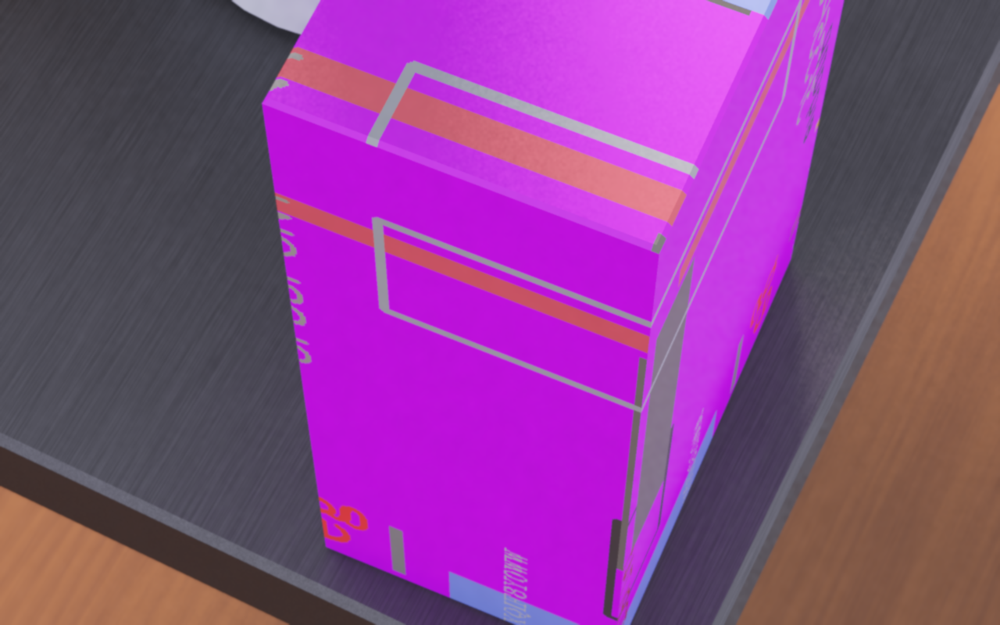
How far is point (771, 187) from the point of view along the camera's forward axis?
49.3cm

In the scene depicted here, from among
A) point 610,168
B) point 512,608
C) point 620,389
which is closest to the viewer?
point 610,168

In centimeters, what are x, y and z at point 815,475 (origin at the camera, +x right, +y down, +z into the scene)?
(18.2, 9.4, 155.0)

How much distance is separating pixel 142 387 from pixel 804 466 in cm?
14.1

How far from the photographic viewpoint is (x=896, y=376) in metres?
1.58

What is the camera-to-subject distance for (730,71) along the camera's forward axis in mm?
400

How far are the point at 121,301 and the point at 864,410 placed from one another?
1.04 metres

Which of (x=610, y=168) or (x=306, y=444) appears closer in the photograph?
(x=610, y=168)

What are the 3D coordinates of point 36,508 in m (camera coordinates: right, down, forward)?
(-0.266, 0.112, 1.540)

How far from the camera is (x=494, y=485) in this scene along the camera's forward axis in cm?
48.5

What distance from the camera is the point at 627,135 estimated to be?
1.295 ft

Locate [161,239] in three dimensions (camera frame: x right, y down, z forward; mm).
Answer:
(-74, -16, 584)

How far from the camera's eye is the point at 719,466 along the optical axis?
55.9cm

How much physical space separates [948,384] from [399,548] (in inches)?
42.62

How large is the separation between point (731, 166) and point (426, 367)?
65 mm

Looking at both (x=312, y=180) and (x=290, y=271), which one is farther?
(x=290, y=271)

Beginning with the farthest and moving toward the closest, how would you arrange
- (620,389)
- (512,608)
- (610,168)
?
1. (512,608)
2. (620,389)
3. (610,168)

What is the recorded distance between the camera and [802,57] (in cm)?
46.5

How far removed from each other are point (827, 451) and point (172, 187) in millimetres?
1008

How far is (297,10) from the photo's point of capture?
0.59 metres

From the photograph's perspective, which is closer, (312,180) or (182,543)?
(312,180)

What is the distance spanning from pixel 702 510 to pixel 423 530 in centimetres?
6.7

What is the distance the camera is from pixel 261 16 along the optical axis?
605 millimetres
